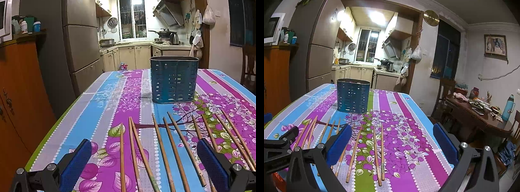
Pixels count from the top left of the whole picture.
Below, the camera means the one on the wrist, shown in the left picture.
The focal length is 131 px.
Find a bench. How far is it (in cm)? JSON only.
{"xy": [101, 93], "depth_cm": 51.5}
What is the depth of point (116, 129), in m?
0.311
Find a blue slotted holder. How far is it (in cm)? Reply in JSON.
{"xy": [174, 80], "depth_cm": 37.8}
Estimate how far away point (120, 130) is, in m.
0.306
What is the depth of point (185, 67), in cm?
35.8
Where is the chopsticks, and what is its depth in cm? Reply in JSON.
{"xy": [163, 153], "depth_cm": 23.8}
